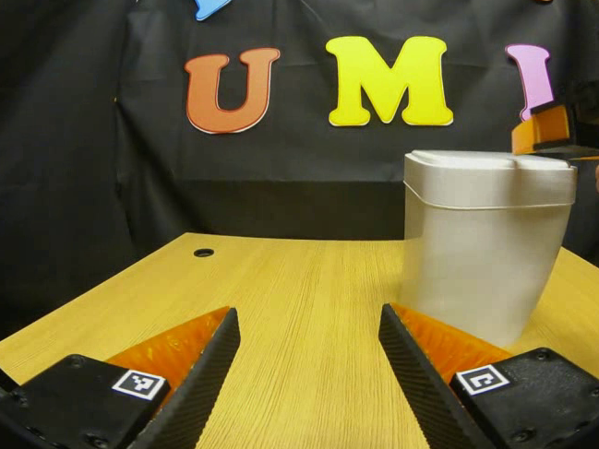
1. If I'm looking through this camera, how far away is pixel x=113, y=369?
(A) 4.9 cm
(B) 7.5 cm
(B)
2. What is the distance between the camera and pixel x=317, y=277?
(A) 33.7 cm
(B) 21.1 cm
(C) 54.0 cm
(C)
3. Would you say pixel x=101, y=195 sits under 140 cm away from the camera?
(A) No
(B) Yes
(B)
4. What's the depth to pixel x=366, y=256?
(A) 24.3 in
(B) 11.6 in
(A)
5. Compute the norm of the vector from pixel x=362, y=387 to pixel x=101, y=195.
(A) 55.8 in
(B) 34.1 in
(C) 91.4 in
(B)
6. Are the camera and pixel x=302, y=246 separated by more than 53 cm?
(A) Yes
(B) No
(A)
